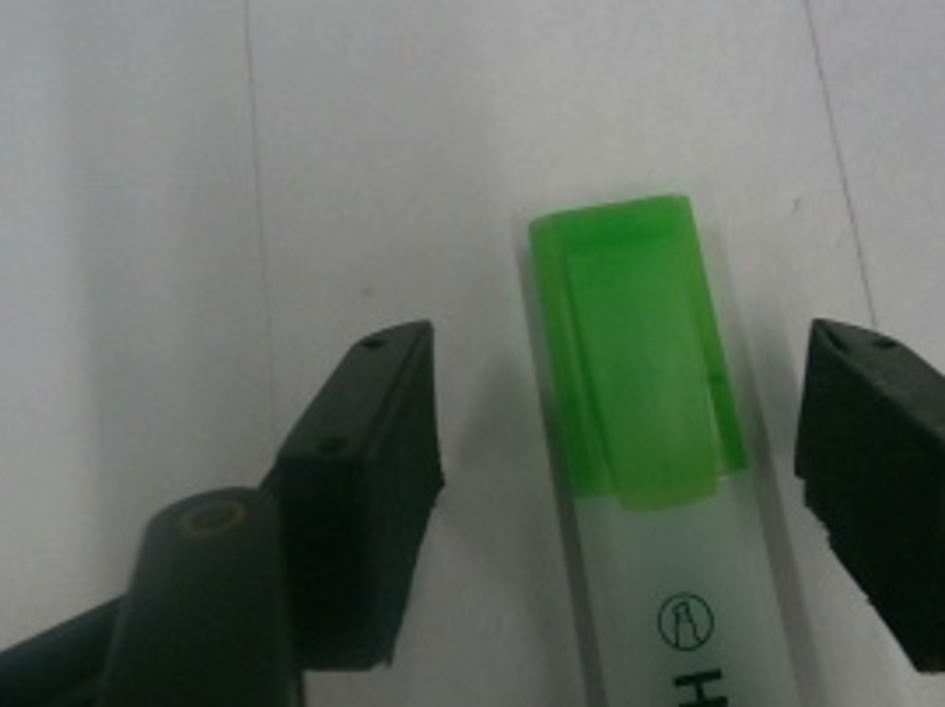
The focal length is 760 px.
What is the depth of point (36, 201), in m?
0.118
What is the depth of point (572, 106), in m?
0.121
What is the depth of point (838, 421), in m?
0.082
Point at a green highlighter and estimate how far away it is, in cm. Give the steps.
Location: (691, 642)
Edges: (573, 503), (748, 468)
Apparent size = sqrt((748 - 573)^2 + (503 - 468)^2) = 178 px
Actual size ≈ 2.3 cm
Depth = focal length * actual size / apparent size = 760 * 2.3 / 178 = 9.8 cm
